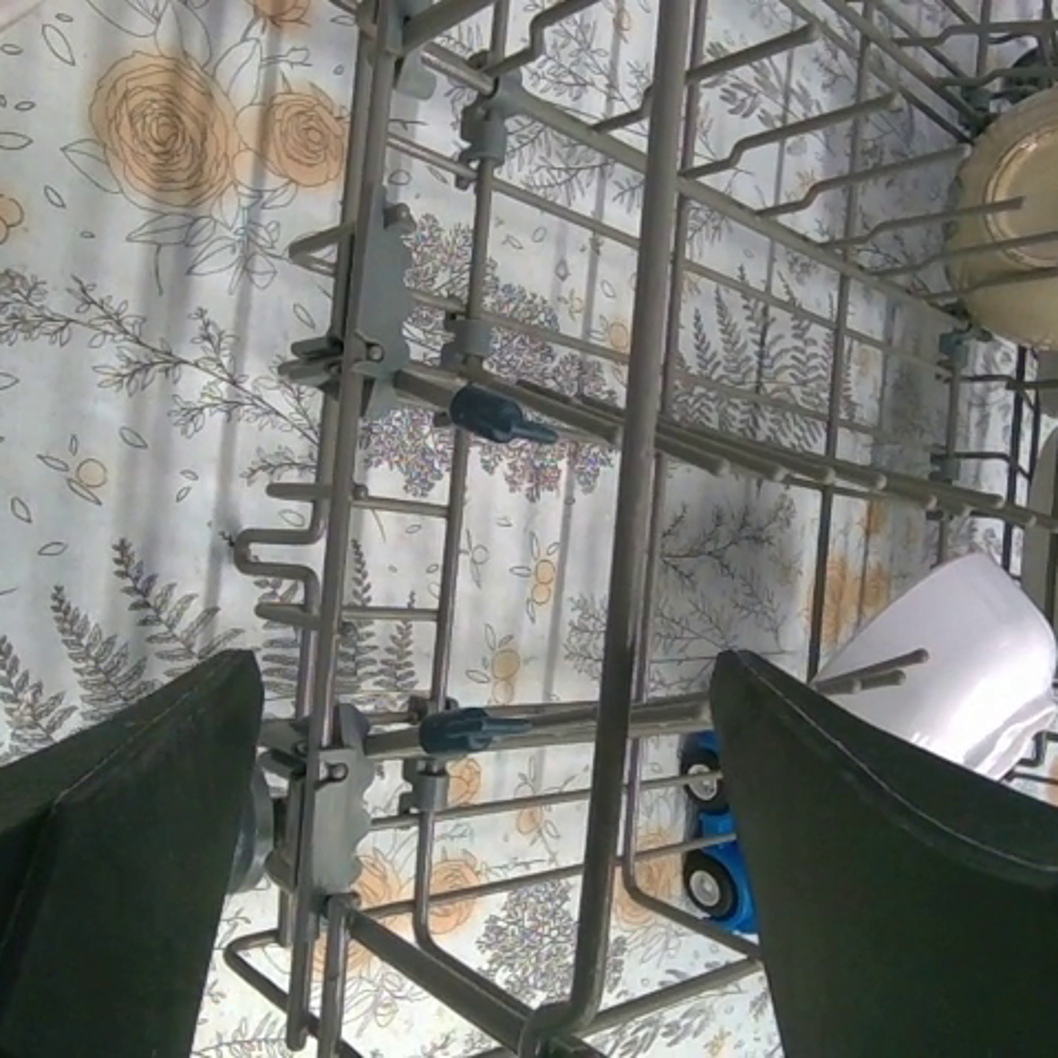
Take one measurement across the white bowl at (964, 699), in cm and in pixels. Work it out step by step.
Physical size: about 6.7 cm
Edge pixels: (888, 606), (1024, 742)
Apparent size = sqrt((1024 - 888)^2 + (742 - 606)^2) = 192 px
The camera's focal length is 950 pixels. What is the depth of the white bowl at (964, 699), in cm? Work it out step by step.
Distance from the camera = focal length * physical size / apparent size = 950 * 6.7 / 192 = 33.2 cm
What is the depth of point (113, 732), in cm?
10.4
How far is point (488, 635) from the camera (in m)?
0.333
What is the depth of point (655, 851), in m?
0.368
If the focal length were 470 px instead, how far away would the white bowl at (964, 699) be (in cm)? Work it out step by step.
Distance from the camera = focal length * physical size / apparent size = 470 * 6.7 / 192 = 16.4 cm
